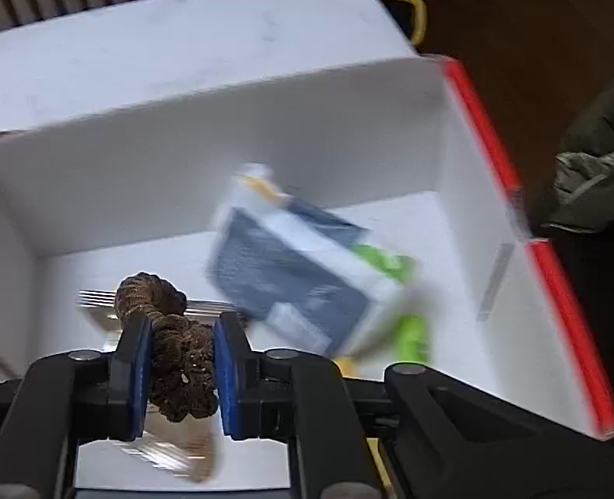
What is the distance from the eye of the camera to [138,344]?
106 mm

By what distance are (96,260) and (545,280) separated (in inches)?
10.96

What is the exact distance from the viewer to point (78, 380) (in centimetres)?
8.8

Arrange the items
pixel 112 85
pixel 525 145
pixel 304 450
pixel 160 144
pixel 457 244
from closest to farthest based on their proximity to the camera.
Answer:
pixel 304 450 < pixel 160 144 < pixel 457 244 < pixel 112 85 < pixel 525 145

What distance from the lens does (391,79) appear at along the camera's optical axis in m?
0.305

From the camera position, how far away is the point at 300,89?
0.995 feet

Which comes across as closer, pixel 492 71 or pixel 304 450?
pixel 304 450

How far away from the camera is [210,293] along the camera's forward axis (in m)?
0.353

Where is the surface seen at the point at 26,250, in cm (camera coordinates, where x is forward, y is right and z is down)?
(35.2, -18.3, 0.3)

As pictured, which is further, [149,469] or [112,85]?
[112,85]

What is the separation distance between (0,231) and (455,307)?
276mm

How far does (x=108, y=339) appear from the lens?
328 millimetres

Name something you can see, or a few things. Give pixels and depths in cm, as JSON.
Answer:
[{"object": "red-edged box", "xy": [569, 308], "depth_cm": 21.4}]

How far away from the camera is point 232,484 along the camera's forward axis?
11.22 inches

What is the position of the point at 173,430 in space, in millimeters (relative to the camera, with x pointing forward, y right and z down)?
(281, -64, 93)

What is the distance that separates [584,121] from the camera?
71.3cm

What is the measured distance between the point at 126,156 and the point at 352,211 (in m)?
0.149

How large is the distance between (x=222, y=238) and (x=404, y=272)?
10.3cm
